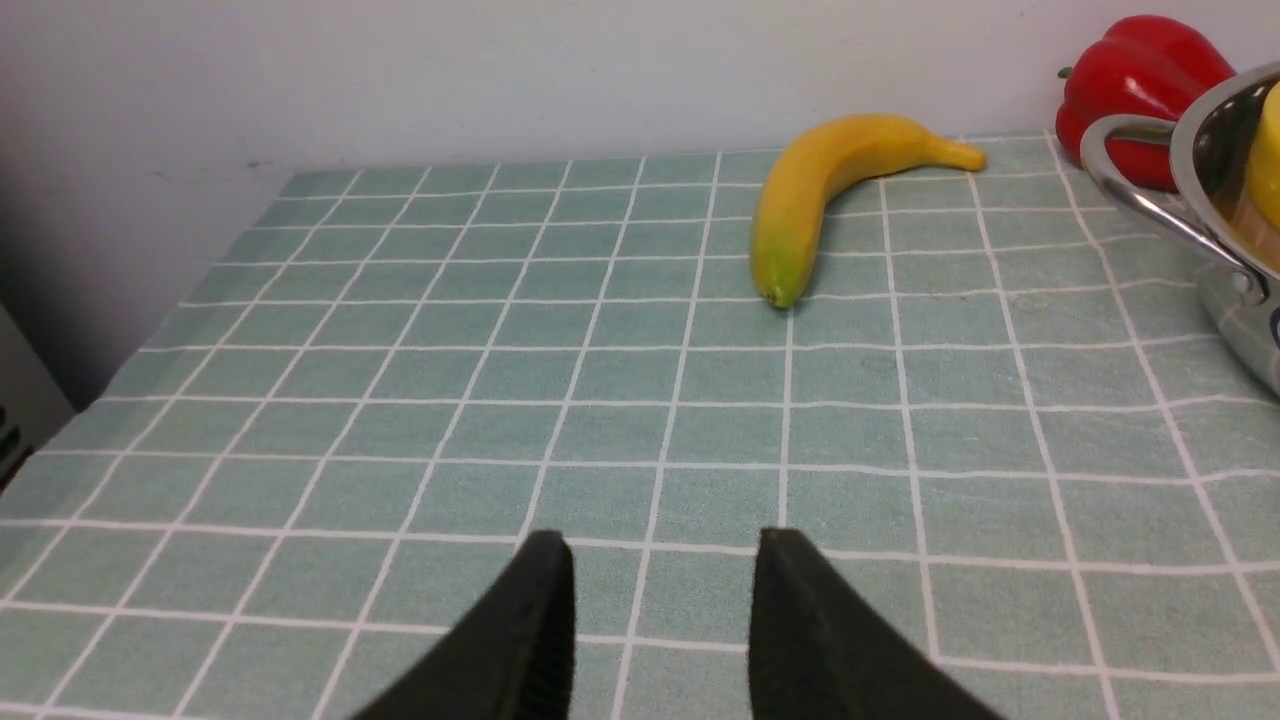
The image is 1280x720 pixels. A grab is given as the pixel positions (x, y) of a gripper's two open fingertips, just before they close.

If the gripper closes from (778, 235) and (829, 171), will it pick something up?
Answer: No

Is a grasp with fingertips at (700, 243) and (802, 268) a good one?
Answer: No

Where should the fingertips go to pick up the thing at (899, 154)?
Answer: [[759, 175], [865, 237]]

